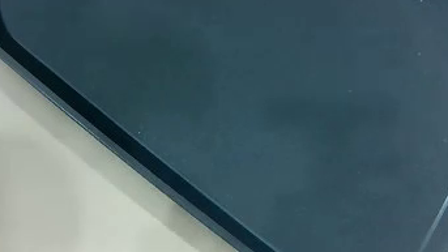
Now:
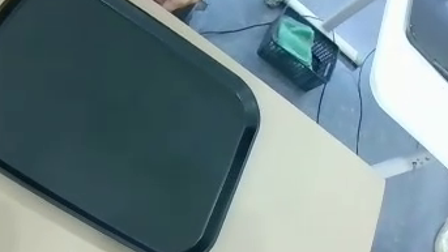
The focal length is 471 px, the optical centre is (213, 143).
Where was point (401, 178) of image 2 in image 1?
out of view
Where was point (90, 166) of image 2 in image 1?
[235, 122]
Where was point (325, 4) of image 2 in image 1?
out of view
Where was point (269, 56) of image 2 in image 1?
out of view
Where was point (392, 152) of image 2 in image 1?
out of view
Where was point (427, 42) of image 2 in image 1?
out of view
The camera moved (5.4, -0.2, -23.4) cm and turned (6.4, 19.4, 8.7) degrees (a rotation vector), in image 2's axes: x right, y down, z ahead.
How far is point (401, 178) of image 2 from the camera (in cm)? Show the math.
Same point in image 1: out of view, so can't triangulate
Depth by eye ≈ 209.5 cm
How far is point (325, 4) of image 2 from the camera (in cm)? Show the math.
Same point in image 1: out of view, so can't triangulate
Depth by eye ≈ 213.2 cm
